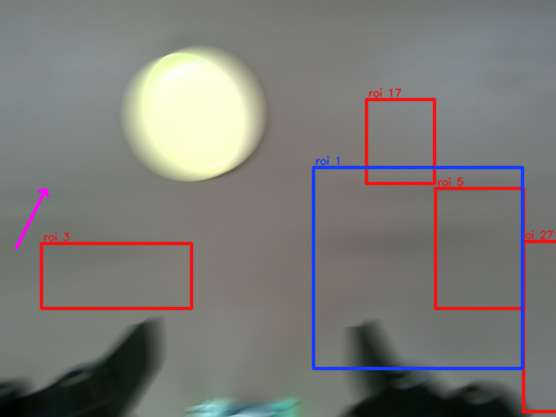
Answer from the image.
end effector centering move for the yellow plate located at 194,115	Left 0.116 meters / up 0.162 meters.
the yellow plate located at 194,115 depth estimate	0.509 meters.
